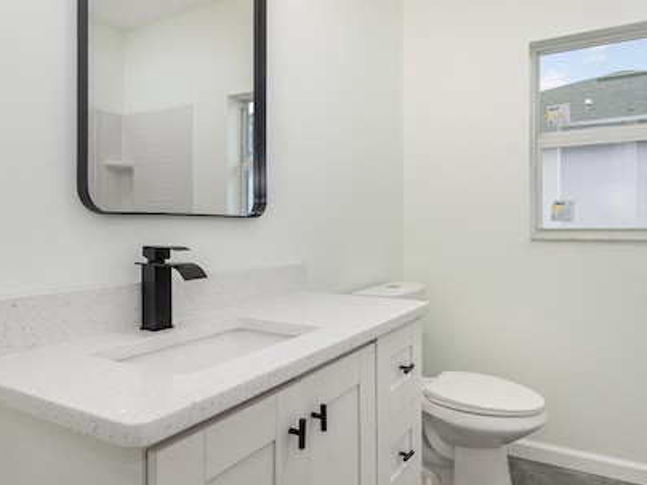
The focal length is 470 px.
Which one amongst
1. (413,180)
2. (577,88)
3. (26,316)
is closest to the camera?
(26,316)

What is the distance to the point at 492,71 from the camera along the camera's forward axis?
2258 mm

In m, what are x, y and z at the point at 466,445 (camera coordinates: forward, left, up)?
(1.86, -0.57, -0.79)

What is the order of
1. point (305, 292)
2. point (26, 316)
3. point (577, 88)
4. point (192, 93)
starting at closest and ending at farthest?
point (26, 316), point (192, 93), point (305, 292), point (577, 88)

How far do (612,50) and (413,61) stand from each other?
973 millimetres

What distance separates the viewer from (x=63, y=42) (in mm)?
1083

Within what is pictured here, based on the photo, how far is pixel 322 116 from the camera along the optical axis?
1.92 m

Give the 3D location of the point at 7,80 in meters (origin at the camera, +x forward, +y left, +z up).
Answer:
(1.00, 0.64, 0.33)

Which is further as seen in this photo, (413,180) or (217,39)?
(413,180)

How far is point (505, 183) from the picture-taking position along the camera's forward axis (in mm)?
2256

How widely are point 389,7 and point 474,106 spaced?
696 millimetres

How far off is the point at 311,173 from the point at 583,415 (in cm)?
165

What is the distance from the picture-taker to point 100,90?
1158 millimetres

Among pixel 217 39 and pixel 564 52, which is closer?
pixel 217 39

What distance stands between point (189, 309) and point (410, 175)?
1568 millimetres

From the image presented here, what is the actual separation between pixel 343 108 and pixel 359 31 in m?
0.41

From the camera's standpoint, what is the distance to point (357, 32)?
2134mm

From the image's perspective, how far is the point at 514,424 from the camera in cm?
170

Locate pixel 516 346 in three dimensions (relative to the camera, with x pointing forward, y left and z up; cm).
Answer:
(227, -95, -51)

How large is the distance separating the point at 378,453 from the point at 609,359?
1.38 metres

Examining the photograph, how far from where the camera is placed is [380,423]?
1.27 meters

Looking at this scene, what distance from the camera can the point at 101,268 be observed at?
1.18m
